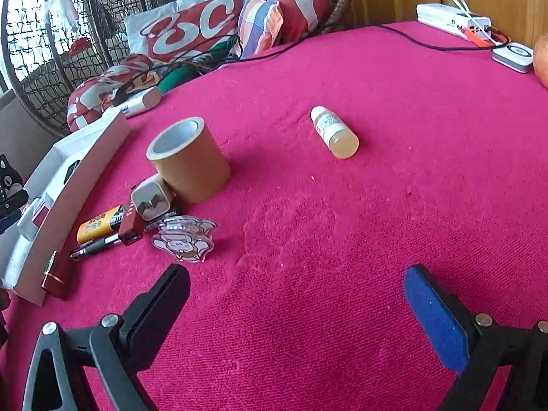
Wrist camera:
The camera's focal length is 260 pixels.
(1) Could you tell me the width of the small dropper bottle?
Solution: My estimate is 1.9 cm.
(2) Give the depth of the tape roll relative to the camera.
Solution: Maybe 15.8 cm.
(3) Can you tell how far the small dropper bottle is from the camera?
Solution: 17.1 cm or so.
